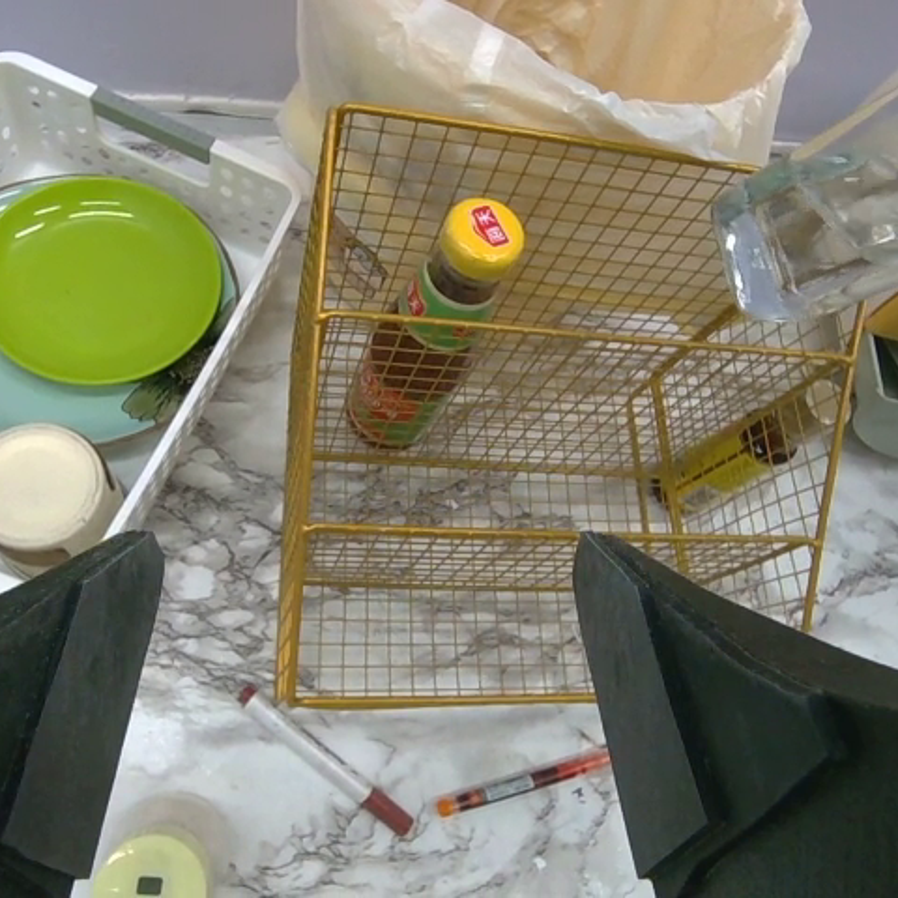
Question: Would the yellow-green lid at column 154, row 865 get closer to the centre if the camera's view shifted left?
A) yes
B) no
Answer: A)

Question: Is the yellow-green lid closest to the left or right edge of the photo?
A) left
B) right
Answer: A)

